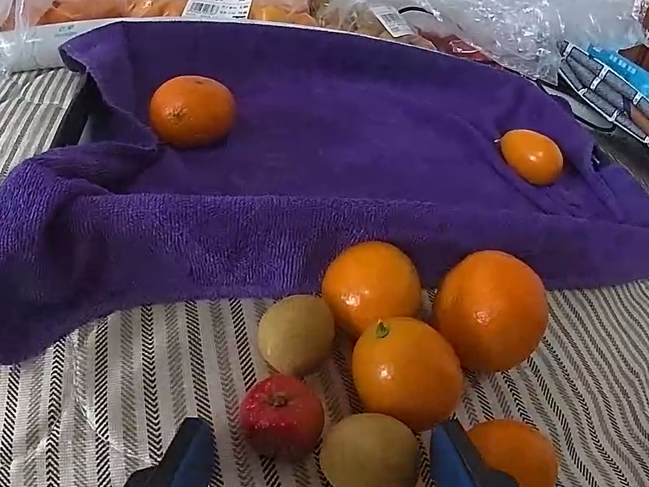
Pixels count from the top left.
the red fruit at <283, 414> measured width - 0.9 inches
